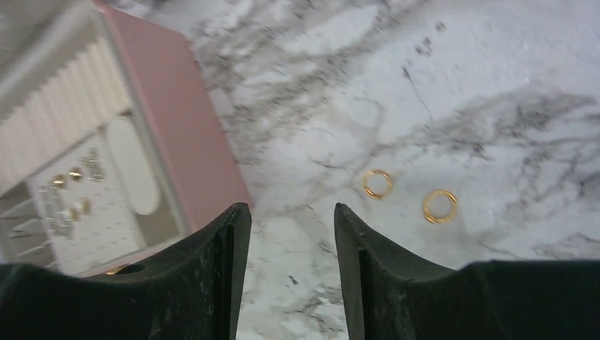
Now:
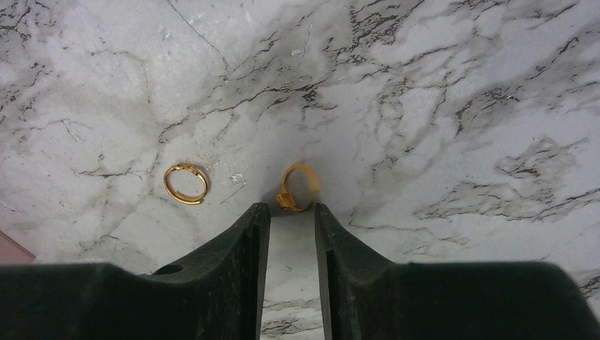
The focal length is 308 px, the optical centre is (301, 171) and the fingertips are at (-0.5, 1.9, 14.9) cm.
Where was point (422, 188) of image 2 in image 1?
[543, 229]
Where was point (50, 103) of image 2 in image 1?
[319, 118]
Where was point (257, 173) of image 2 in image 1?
[425, 189]
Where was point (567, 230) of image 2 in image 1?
out of view
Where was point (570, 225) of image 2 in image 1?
out of view
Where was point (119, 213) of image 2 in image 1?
[322, 192]
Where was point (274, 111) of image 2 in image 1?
[451, 153]
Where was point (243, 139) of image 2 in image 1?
[424, 165]
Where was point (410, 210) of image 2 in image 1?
[530, 244]
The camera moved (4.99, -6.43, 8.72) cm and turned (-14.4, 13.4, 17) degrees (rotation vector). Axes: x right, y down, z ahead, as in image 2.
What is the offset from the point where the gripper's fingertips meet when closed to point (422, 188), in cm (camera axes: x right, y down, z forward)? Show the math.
Same point in image 1: (543, 229)
Lens distortion: small
With the camera's turn undone = (543, 229) rotated by (14.4, -13.4, -17) degrees = (440, 95)
Parallax in y = 95 − 188 = -93 px
Pixels from centre = 95 − 171 = -76 px
Depth = (focal length × move down − pixels from centre × move ahead) ÷ parallax = (308 × (-6.43) − (-76) × 8.72) ÷ (-93) = (-1980.44 − (-662.72)) ÷ (-93) = -1317.72 ÷ (-93) = 14.2 cm
Right of the camera = (x − centre x) × depth ÷ focal length = (422 − 301) × 14.2 ÷ 308 = 5.6 cm
Down from the camera = (y − centre y) × depth ÷ focal length = (188 − 171) × 14.2 ÷ 308 = 0.8 cm
From the fingertips = (right, down, depth) − fingertips = (5.6, 0.8, 14.2) − (-0.5, 1.9, 14.9) = (6.1, -1.1, -0.7) cm
Between the fingers? no
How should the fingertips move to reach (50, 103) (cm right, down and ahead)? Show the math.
Same point in image 1: (319, 118)
Lens distortion: small
With the camera's turn undone = (319, 118) rotated by (14.4, -13.4, -17) degrees = (215, 40)
Parallax in x = 215 − 50 = 165 px
Pixels from centre = 215 − 301 = -86 px
Depth = (focal length × move right − pixels from centre × move ahead) ÷ parallax = (308 × 4.99 − (-86) × 8.72) ÷ 165 = (1536.92 − (-749.92)) ÷ 165 = 2286.84 ÷ 165 = 13.9 cm
Right of the camera ≈ -11.5 cm
Down from the camera ≈ -3.1 cm
From the fingertips = (right, down, depth) − fingertips = (-11.5, -3.1, 13.9) − (-0.5, 1.9, 14.9) = (-11.0, -5.0, -1.0) cm
Between the fingers? no
